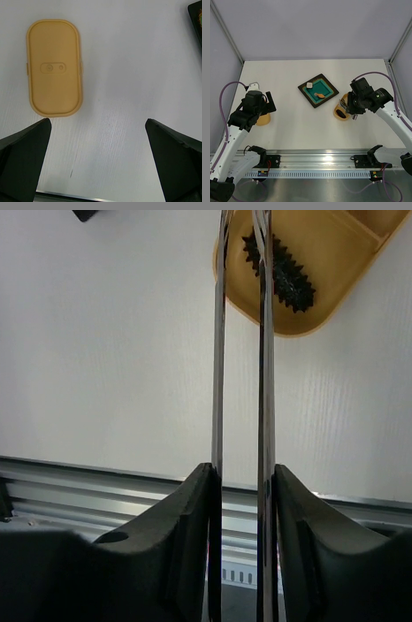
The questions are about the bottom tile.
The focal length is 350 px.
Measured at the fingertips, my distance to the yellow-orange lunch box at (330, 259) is 20.9 cm.
